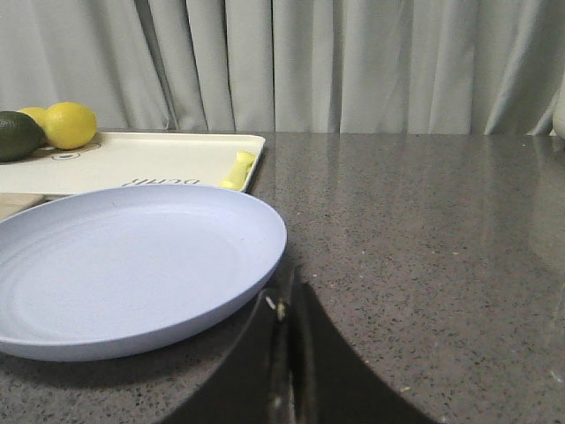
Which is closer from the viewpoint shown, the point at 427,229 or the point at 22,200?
the point at 427,229

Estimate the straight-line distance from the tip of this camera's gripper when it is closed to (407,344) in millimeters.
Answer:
162

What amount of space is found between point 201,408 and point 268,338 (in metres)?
0.023

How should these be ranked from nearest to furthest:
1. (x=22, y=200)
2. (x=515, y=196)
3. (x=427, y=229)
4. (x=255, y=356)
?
(x=255, y=356)
(x=427, y=229)
(x=22, y=200)
(x=515, y=196)

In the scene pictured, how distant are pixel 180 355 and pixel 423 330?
144 mm

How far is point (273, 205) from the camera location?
17.80 inches

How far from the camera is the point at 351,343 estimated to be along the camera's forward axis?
25.5cm

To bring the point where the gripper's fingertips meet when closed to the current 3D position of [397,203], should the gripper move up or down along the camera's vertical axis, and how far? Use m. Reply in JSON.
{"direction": "up", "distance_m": 0.030}

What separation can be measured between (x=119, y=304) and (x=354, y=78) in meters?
0.547

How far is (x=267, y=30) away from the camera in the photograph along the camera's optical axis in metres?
0.704

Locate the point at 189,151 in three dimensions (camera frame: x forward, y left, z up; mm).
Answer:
(632, 131, 73)

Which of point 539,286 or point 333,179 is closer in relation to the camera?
point 539,286

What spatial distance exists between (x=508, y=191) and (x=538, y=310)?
23.2 centimetres

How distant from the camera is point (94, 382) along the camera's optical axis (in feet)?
0.759

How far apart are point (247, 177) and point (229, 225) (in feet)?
0.417

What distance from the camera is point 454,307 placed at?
28.5cm

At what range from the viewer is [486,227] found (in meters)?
0.396

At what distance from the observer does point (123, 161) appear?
0.589 m

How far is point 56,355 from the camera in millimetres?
214

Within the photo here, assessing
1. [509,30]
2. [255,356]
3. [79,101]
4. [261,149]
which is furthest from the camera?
[79,101]

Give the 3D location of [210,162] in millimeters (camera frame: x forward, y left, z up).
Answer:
(588, 94, 54)

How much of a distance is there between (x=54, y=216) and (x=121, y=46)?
461mm

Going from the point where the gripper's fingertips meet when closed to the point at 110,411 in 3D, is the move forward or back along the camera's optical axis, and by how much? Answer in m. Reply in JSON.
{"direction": "forward", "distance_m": 0.098}

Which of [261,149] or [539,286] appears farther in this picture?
[261,149]

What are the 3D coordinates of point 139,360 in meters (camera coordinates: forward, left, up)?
(0.245, 0.079, -0.089)

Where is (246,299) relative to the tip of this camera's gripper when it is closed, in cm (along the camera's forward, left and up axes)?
(14.0, 2.2, -2.5)

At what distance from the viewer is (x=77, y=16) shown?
71.7cm
